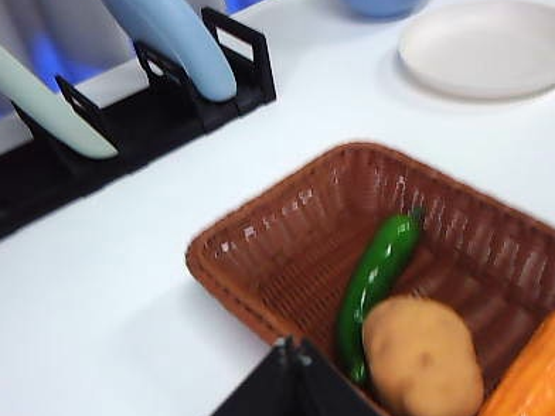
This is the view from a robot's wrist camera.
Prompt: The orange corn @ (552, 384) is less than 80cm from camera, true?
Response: yes

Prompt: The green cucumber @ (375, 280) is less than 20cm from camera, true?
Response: no

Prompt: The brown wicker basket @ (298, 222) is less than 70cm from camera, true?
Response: yes

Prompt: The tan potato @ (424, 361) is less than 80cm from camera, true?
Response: yes

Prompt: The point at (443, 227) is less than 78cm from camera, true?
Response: yes

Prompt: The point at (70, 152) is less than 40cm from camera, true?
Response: no

